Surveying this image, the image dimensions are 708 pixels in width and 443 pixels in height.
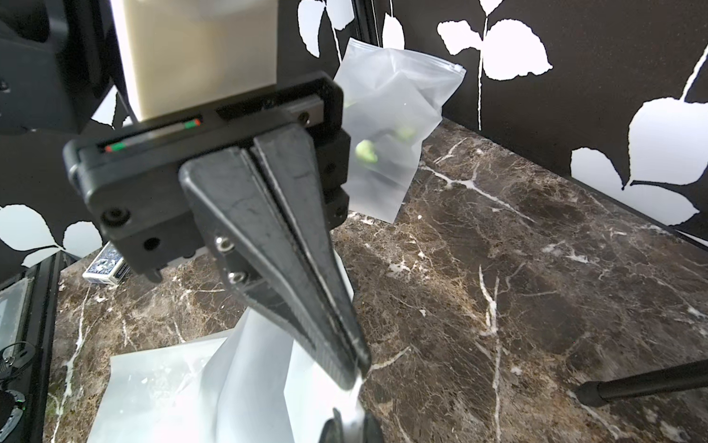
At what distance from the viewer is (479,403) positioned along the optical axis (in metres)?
0.28

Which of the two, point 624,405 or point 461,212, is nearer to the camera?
point 624,405

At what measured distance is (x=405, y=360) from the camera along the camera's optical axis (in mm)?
315

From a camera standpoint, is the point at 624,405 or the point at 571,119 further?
the point at 571,119

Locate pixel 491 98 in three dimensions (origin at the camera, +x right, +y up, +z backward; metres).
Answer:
(0.205, 0.169, -0.502)

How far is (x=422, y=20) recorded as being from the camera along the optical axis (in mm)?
554

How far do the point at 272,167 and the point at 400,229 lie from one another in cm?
33.5

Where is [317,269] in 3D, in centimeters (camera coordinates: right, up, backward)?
(-1.1, -1.4, -9.6)

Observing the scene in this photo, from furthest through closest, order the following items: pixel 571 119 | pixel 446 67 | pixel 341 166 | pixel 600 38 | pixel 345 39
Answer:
1. pixel 345 39
2. pixel 446 67
3. pixel 571 119
4. pixel 600 38
5. pixel 341 166

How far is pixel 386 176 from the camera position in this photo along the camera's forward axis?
44.9 centimetres

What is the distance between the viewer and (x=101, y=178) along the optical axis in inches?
3.57

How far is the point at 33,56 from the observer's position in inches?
4.65

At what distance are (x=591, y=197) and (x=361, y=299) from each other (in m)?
0.30

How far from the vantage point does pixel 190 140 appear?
10.5cm

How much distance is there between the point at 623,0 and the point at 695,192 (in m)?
0.19

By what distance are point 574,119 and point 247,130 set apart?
435 mm

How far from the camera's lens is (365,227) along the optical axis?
0.45 meters

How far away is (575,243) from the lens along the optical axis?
359mm

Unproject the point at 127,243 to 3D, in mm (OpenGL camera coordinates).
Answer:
(-73, -7, -100)

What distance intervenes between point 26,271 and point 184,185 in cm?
72.2

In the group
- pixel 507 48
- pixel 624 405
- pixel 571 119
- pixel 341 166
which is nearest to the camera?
pixel 341 166

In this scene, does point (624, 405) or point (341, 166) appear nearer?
point (341, 166)

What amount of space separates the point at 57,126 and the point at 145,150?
72 millimetres
